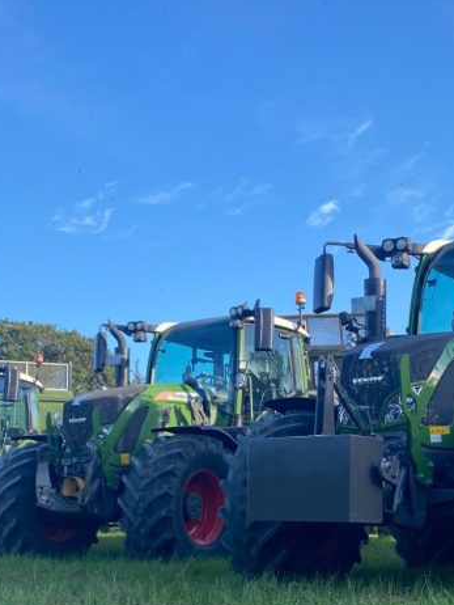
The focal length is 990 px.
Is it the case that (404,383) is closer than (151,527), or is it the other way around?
(404,383)

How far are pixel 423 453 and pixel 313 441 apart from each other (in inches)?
27.2

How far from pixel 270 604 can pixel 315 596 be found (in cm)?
33

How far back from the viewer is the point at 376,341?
6043 millimetres

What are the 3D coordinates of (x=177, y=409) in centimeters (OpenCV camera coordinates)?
(-45, 98, 904)

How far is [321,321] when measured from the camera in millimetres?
6797

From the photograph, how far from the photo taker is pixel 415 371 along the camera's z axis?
548cm

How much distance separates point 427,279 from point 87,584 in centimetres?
297

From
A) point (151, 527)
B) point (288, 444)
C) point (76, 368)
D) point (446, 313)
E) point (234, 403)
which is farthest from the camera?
point (76, 368)

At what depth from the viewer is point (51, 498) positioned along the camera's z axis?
9.00 metres

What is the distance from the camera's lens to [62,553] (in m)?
9.08

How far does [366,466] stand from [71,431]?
4.69 m

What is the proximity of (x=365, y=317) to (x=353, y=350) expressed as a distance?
2.03 feet

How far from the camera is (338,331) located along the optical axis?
268 inches

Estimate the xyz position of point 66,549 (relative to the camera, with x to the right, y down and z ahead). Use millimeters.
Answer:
(-1535, 2341, 9277)

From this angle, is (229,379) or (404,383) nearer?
(404,383)

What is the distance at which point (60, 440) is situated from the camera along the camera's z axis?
9.27 metres

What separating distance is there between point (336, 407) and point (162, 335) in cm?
433

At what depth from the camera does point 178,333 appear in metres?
9.84

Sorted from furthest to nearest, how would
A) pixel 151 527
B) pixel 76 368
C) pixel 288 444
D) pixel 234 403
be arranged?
1. pixel 76 368
2. pixel 234 403
3. pixel 151 527
4. pixel 288 444

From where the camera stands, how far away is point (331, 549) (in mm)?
6045

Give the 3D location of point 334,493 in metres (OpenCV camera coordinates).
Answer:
(0.55, 0.97, 4.98)

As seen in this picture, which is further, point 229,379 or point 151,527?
point 229,379
